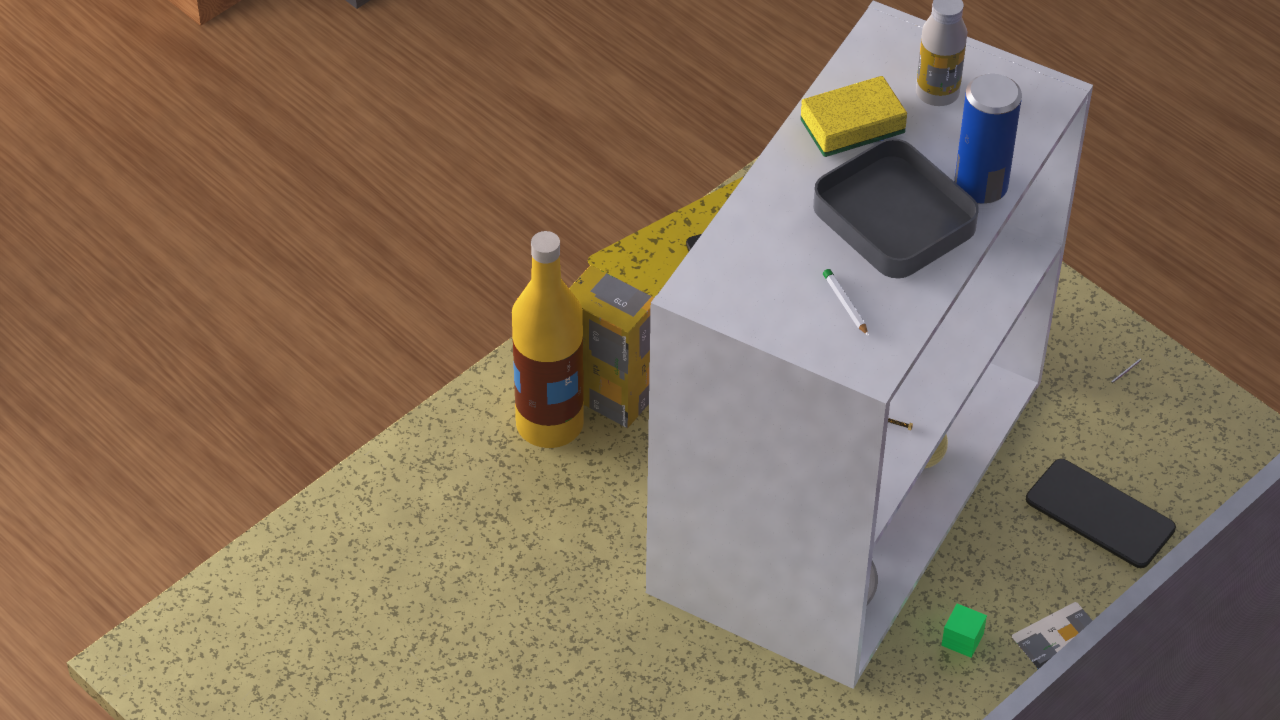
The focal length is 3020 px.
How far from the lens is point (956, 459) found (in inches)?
131.35

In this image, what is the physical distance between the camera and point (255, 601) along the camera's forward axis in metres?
3.221

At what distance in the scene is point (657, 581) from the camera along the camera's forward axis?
3204 millimetres

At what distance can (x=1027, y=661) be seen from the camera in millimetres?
3180

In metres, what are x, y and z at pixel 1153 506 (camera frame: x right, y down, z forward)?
(0.563, 0.160, 3.311)

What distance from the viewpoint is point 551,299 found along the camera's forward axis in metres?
3.191

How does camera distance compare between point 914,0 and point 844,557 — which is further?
point 914,0

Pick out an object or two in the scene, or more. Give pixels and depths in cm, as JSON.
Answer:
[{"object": "sponge", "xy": [853, 116], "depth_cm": 298.2}, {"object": "block", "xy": [964, 630], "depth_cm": 316.3}]

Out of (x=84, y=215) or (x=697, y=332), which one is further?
(x=84, y=215)

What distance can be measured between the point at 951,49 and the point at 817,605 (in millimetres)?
580

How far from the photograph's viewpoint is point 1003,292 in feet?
10.447

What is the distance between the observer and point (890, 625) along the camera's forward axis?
10.506 feet

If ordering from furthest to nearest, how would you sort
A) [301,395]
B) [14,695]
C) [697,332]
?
[301,395] > [14,695] > [697,332]

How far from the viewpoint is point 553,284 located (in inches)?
125.17

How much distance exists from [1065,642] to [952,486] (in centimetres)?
22.6

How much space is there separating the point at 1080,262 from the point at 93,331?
56.35 inches

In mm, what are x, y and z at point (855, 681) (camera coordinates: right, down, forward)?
(225, 335, 3151)

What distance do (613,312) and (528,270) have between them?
114.5 centimetres
